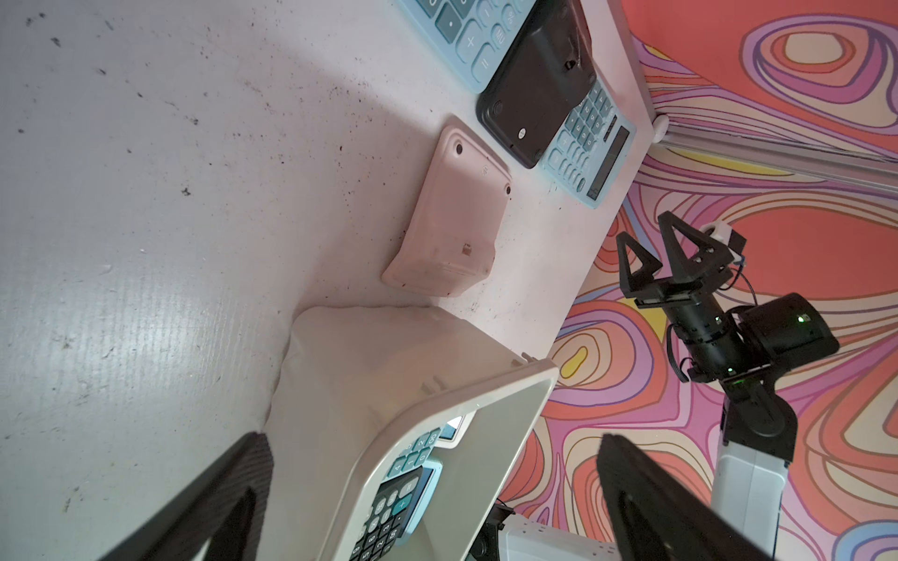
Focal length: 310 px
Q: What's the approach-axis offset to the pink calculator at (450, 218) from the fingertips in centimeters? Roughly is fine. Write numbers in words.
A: Twenty-one centimetres
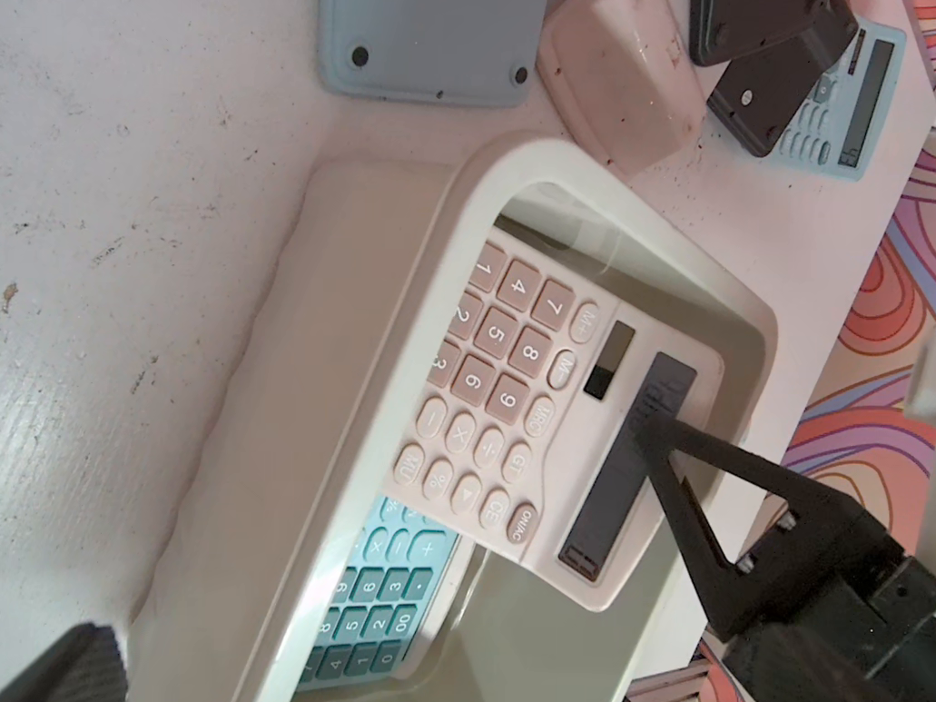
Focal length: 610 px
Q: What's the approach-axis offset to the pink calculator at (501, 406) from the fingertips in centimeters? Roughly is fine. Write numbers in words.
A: Fifteen centimetres
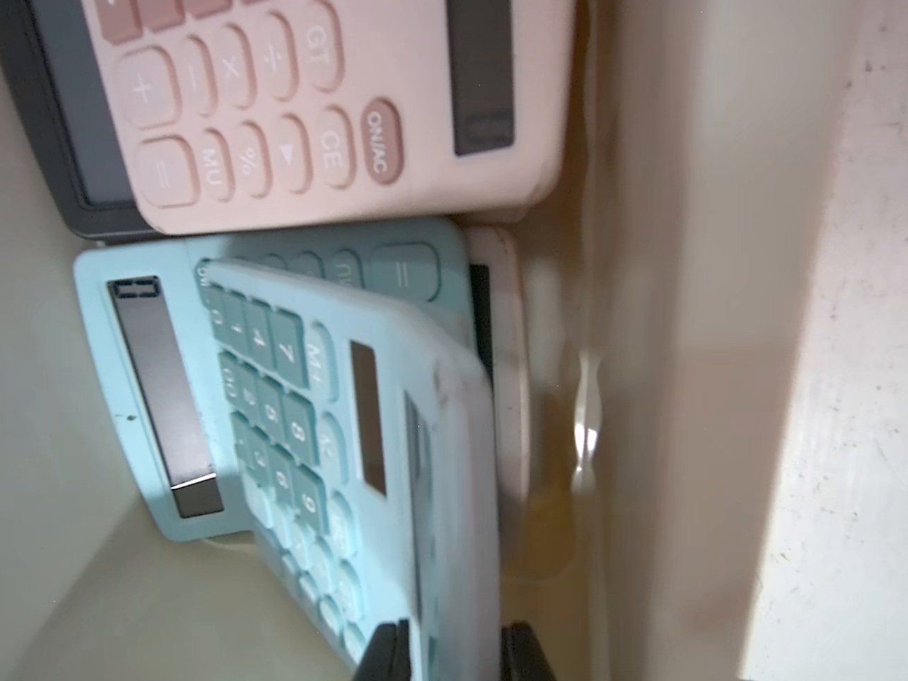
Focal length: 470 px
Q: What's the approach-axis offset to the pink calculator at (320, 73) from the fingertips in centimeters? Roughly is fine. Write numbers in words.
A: Eight centimetres
